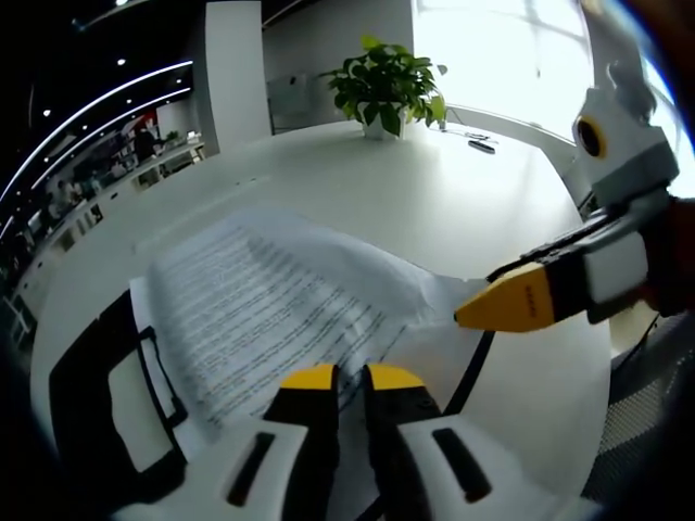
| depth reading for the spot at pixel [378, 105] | 53.6cm |
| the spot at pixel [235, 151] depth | 74.2cm |
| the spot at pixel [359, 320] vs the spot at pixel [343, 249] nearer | The spot at pixel [359, 320] |
